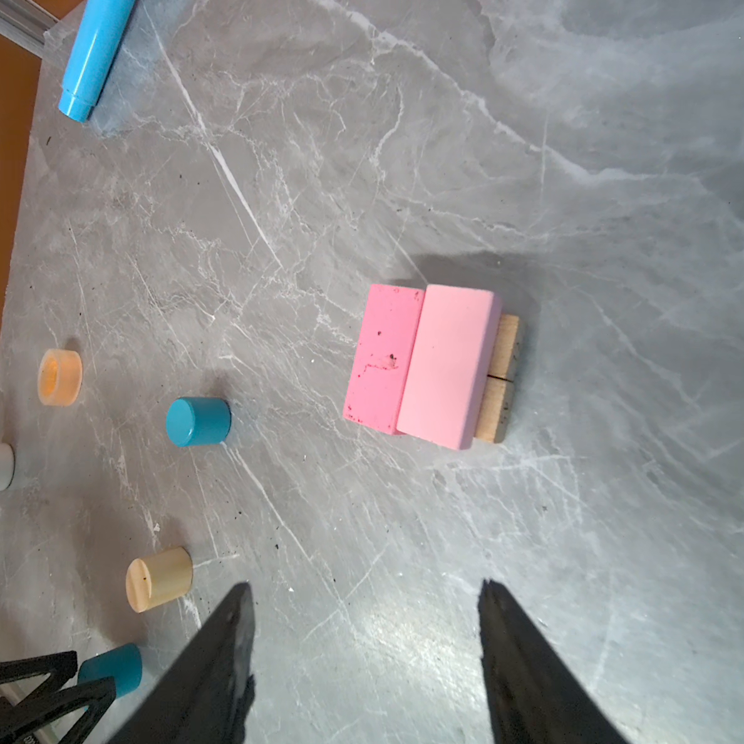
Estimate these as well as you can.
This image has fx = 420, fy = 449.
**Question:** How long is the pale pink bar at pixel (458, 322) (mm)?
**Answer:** roughly 59 millimeters

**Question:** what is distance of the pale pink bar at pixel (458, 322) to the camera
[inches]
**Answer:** roughly 6.7 inches

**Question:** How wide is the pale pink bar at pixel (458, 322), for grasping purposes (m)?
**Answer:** roughly 0.031 meters

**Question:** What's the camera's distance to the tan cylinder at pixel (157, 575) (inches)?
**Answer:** roughly 10.6 inches

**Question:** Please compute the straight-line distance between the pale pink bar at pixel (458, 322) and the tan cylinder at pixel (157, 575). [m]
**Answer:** roughly 0.243 meters

